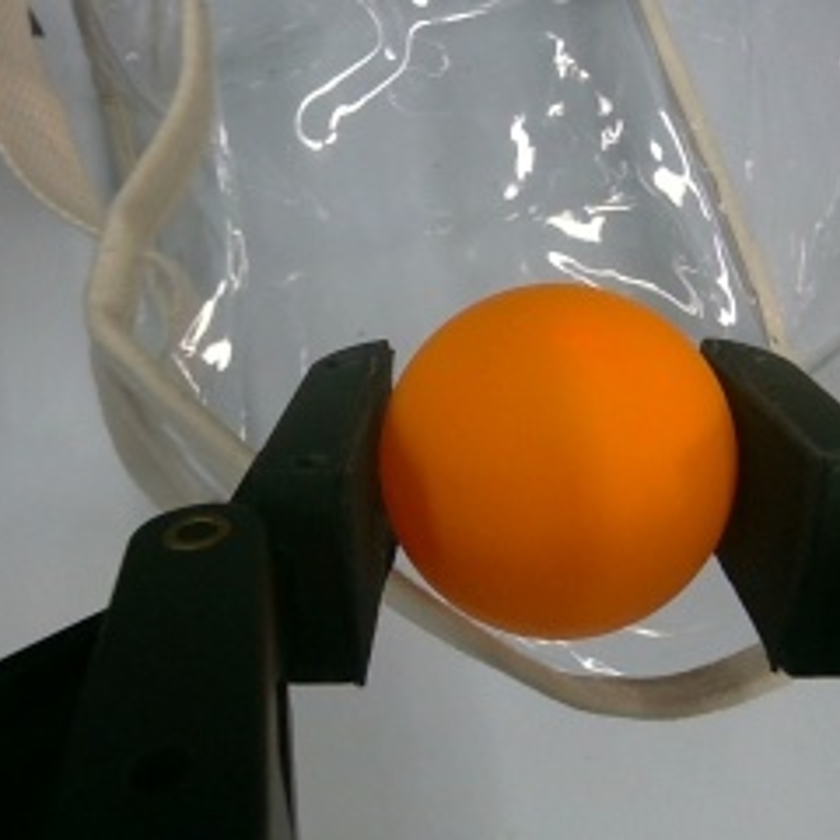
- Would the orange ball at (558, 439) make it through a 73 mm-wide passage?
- Yes.
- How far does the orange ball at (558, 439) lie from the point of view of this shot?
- About 84 mm.
